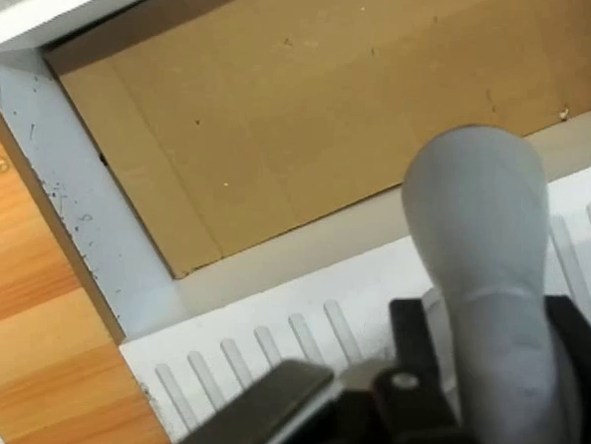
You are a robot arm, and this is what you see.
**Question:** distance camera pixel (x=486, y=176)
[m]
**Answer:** 0.175 meters, roughly.

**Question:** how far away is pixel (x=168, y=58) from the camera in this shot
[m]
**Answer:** The camera is 0.422 meters from pixel (x=168, y=58).

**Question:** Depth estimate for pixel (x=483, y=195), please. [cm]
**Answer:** Looks like 17.2 centimeters.

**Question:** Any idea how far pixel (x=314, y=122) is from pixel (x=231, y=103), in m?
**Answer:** Looks like 0.048 meters.

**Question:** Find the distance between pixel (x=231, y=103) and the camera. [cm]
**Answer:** It's about 42.9 centimeters away.

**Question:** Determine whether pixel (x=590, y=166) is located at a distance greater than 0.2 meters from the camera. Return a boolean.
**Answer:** True

